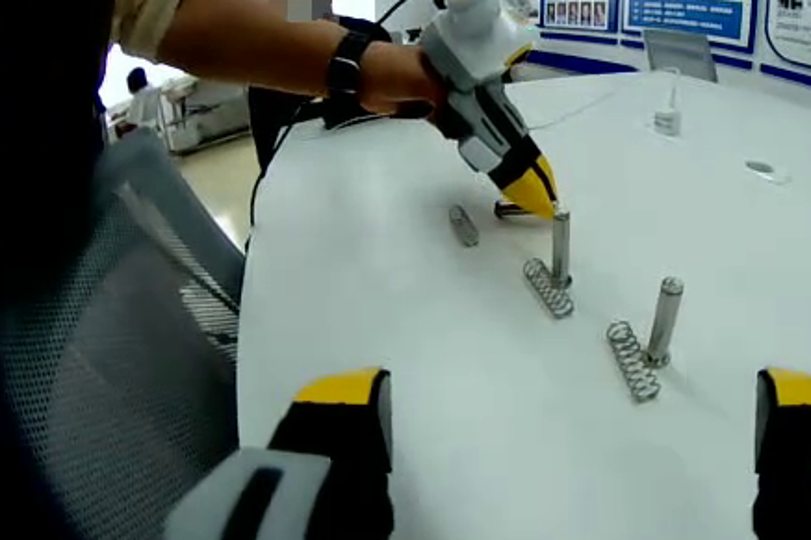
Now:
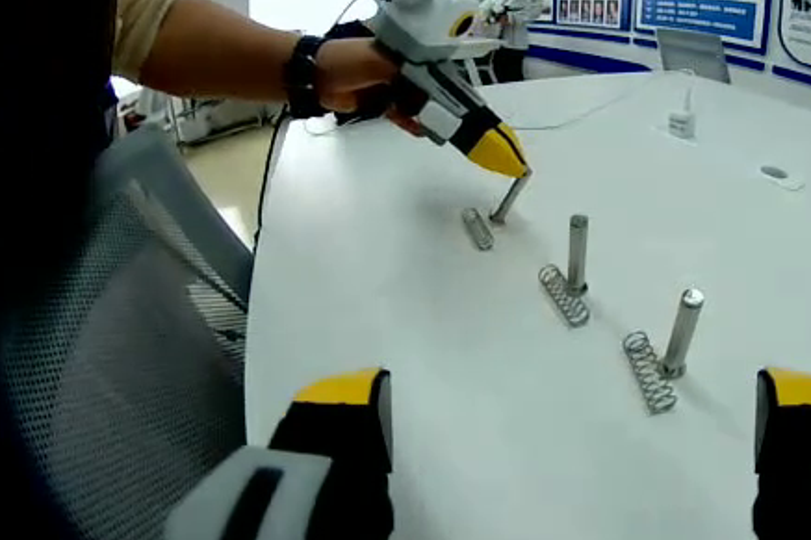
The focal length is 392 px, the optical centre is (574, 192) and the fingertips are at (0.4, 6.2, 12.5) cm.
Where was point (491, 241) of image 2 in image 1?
[477, 238]
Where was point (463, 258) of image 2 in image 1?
[450, 255]
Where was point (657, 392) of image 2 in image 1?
[641, 380]
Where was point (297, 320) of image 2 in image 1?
[290, 318]
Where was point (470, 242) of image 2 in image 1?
[457, 239]
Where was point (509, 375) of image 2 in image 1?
[495, 367]
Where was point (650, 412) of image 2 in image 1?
[635, 401]
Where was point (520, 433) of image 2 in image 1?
[507, 423]
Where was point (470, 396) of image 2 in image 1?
[458, 388]
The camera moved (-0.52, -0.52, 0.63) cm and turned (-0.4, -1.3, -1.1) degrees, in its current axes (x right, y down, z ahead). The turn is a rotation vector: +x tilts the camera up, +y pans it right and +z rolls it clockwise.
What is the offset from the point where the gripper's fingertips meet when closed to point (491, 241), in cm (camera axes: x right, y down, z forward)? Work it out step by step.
In image 1: (477, 238)
Lens distortion: small
Corrected for the turn = (477, 238) rotated by (0.4, 1.3, 1.1) degrees = (486, 233)
Disparity in y = 233 - 241 = -8 px, too small to triangulate
Estimated depth ≈ 31.2 cm
Right of the camera ≈ -6.8 cm
Down from the camera ≈ 4.0 cm
From the fingertips = (right, down, depth) - fingertips = (-6.8, 4.0, 31.2) - (0.4, 6.2, 12.5) = (-7.2, -2.2, 18.7) cm
Is that point where the fingertips would close? no
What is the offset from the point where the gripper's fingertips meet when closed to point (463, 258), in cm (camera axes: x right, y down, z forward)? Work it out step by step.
In image 1: (450, 255)
Lens distortion: small
Corrected for the turn = (450, 255) rotated by (0.4, 1.3, 1.1) degrees = (459, 249)
Disparity in y = 249 - 258 = -9 px, too small to triangulate
Estimated depth ≈ 29.5 cm
Right of the camera ≈ -8.7 cm
Down from the camera ≈ 5.2 cm
From the fingertips = (right, down, depth) - fingertips = (-8.7, 5.2, 29.5) - (0.4, 6.2, 12.5) = (-9.1, -1.0, 17.0) cm
Is that point where the fingertips would close? no
